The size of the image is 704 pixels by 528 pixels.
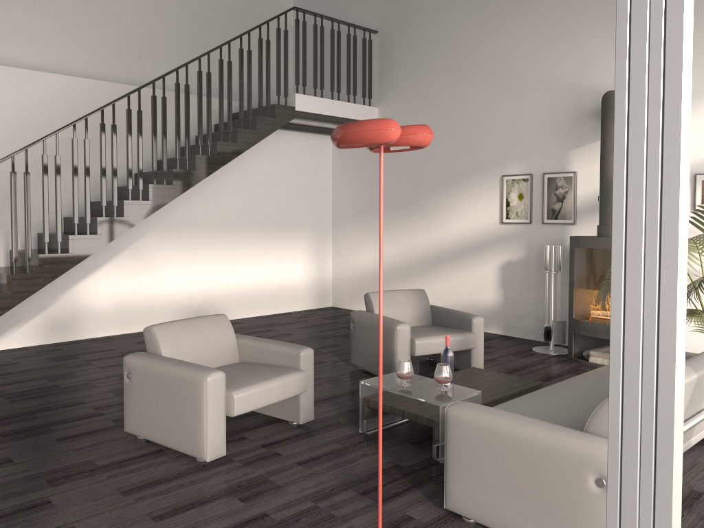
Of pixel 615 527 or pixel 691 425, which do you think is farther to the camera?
pixel 691 425

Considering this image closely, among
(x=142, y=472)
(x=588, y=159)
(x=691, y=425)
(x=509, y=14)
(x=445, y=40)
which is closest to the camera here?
(x=691, y=425)

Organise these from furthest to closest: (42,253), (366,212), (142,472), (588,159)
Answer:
1. (366,212)
2. (588,159)
3. (42,253)
4. (142,472)

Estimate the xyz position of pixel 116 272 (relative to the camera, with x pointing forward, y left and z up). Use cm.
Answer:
(729, 282, -38)

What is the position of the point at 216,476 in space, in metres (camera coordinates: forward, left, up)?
(3.35, 0.75, -1.30)

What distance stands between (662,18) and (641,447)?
99 cm

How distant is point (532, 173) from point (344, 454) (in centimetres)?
448

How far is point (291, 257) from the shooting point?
357 inches

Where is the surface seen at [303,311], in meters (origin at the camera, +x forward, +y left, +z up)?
(9.12, 0.73, -1.07)

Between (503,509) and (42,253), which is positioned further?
(42,253)

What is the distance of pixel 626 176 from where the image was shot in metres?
1.44

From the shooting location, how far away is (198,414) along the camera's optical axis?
3.47 m

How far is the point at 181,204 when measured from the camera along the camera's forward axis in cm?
783

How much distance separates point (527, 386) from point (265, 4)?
7830 millimetres

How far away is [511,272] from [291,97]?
353 centimetres

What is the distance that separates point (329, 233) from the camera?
9.58 meters

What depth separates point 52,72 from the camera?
766cm

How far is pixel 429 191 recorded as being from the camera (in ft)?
26.7

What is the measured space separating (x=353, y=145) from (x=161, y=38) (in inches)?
288

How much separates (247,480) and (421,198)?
18.1 ft

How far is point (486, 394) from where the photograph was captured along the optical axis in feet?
13.3

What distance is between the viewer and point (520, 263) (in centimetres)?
717

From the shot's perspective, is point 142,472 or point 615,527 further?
point 142,472
